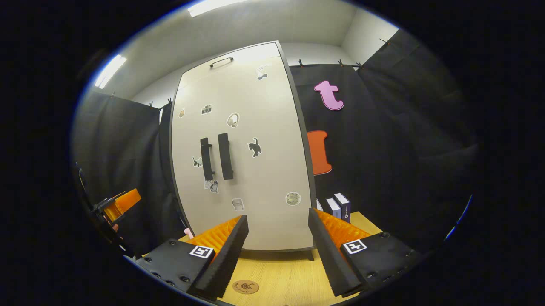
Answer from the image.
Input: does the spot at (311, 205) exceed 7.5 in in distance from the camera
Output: Yes.
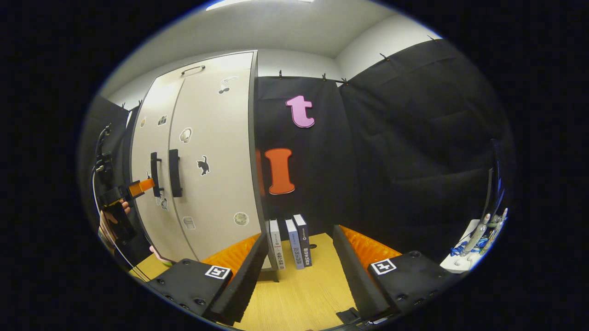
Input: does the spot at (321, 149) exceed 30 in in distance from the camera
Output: Yes.
